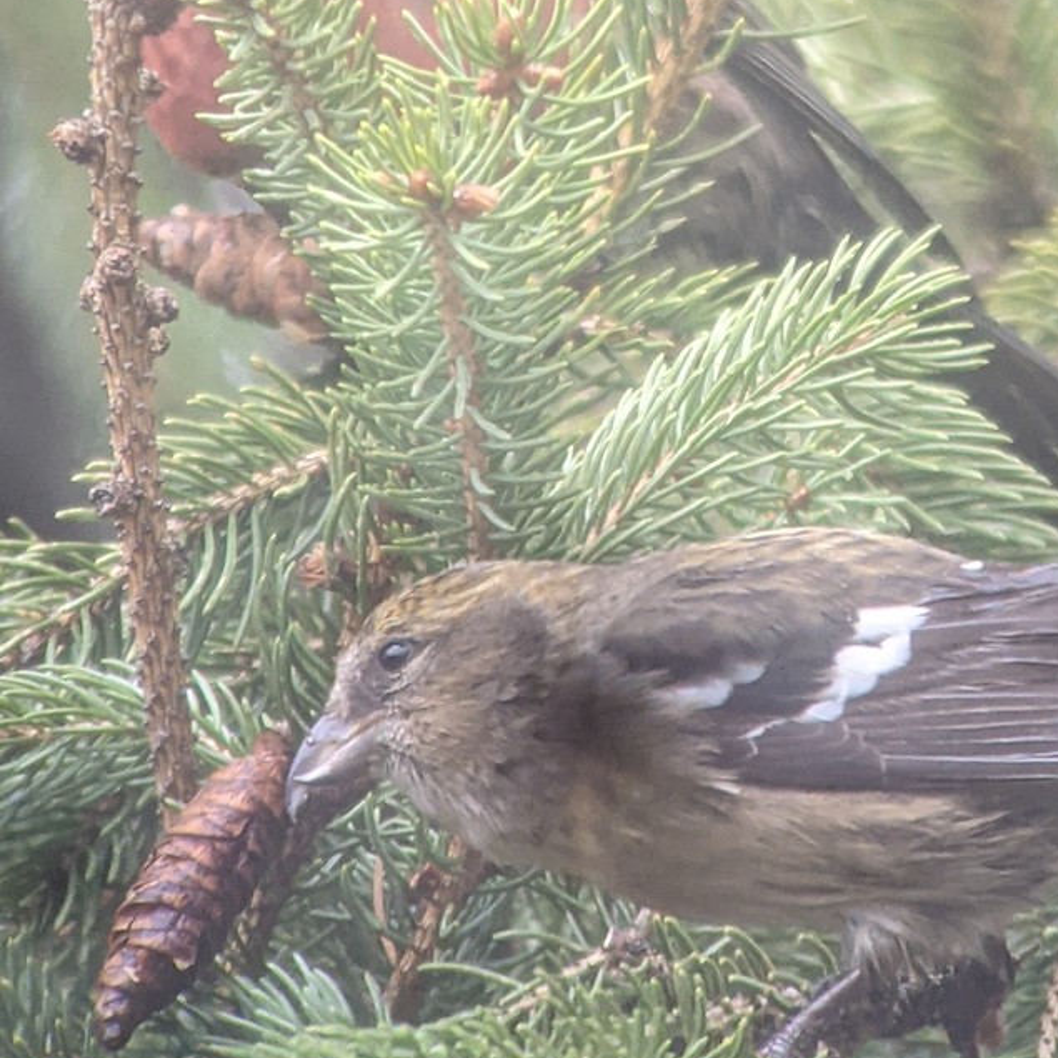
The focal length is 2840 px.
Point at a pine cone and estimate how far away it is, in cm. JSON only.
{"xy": [190, 890], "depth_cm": 31.4}
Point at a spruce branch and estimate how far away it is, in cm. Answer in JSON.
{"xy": [132, 307], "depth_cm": 31.7}
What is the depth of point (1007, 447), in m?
0.347
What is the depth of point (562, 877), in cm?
33.5
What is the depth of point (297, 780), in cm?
32.7
